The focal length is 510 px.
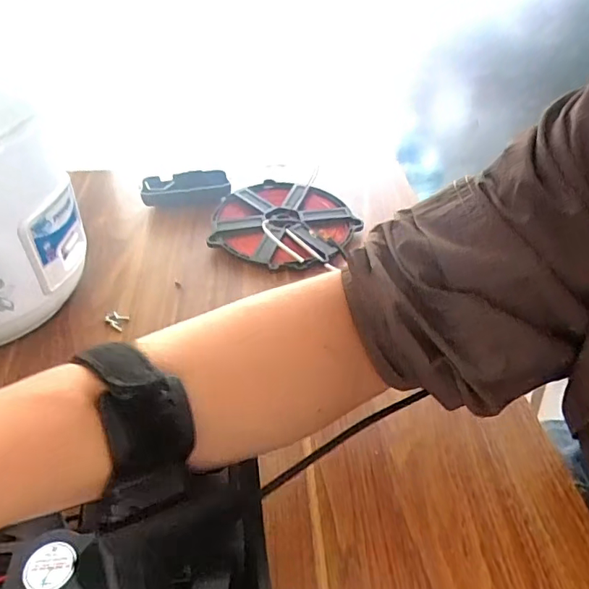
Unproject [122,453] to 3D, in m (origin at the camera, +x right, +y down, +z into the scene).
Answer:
(-0.068, 0.063, 0.200)

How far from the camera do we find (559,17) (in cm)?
118.9

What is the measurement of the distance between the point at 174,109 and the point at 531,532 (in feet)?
1.747

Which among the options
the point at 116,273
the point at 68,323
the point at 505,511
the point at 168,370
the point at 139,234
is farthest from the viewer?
the point at 139,234

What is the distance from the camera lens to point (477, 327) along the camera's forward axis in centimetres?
24.7

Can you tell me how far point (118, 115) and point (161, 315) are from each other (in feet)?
0.885

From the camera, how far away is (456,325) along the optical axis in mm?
248

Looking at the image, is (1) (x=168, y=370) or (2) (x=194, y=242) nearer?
(1) (x=168, y=370)

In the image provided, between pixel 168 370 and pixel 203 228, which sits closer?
pixel 168 370

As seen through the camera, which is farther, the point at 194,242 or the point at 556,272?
the point at 194,242

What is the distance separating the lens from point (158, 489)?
21.6 cm

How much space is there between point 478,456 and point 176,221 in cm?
44.2

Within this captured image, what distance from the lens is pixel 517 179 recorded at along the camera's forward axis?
23.9 centimetres

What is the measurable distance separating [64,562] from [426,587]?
0.199 m

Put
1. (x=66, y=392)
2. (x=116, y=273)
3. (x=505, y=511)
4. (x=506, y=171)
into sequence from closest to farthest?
1. (x=66, y=392)
2. (x=506, y=171)
3. (x=505, y=511)
4. (x=116, y=273)

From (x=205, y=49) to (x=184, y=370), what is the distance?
301mm

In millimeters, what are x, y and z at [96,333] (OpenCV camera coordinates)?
(-184, 37, 473)

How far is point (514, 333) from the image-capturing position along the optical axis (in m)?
0.245

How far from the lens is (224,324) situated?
25.6cm

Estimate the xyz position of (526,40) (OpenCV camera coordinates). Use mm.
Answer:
(535, -587, 1171)

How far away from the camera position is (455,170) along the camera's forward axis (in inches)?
57.07

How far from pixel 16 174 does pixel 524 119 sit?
4.480 feet

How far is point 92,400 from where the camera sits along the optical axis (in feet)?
0.654
